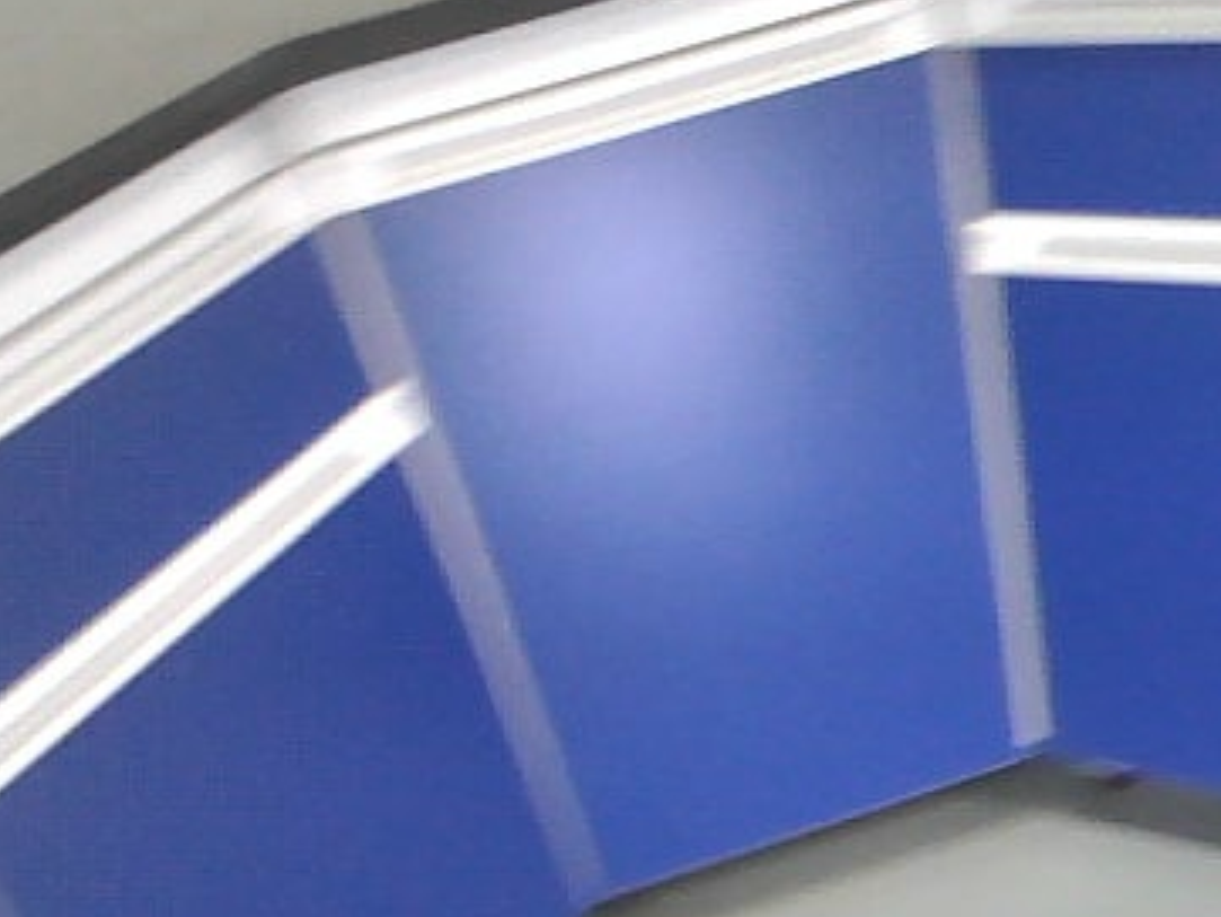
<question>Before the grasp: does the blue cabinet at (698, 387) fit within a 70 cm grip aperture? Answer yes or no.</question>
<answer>yes</answer>
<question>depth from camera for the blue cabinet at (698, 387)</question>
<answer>108.7 cm</answer>
